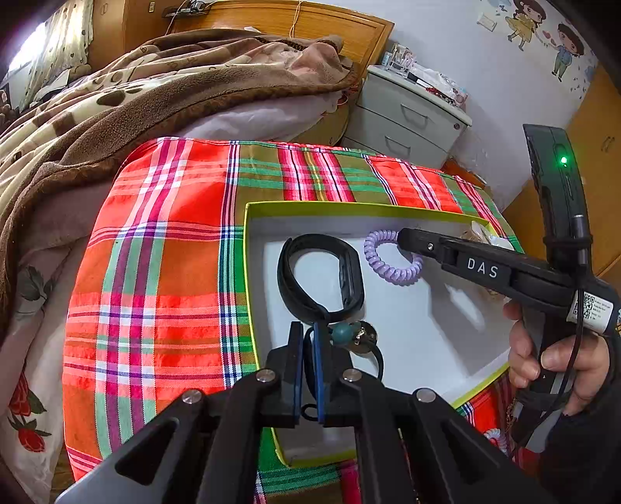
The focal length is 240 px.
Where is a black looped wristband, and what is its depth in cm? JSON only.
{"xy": [298, 301], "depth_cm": 13.4}
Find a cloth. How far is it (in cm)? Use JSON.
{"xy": [158, 317], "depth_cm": 12.2}
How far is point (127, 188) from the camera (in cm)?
16.7
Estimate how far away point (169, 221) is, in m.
0.153
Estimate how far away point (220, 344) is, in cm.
12.6
